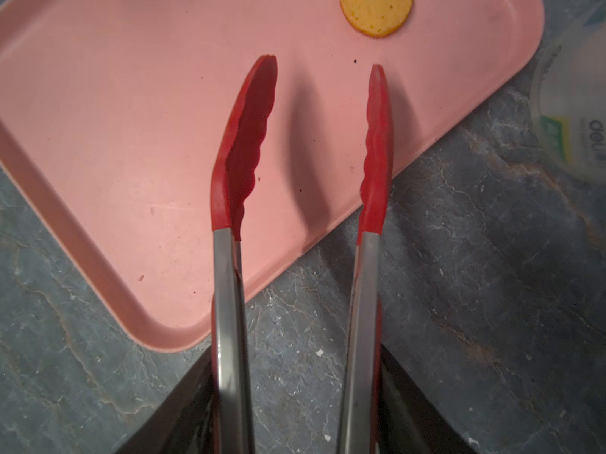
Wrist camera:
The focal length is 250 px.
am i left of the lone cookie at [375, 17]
Yes
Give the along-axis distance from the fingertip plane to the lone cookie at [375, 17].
12.3 cm
